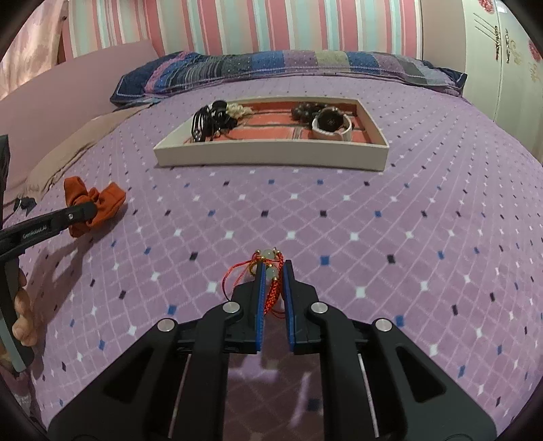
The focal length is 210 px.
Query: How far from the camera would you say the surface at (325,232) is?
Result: I'd estimate 0.172 m.
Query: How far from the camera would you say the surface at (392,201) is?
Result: I'd estimate 0.191 m.
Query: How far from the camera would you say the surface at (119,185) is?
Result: I'd estimate 0.278 m.
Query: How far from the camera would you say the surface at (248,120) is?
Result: I'd estimate 0.398 m.
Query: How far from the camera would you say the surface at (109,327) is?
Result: I'd estimate 0.116 m.
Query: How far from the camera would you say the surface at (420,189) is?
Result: I'd estimate 0.202 m.
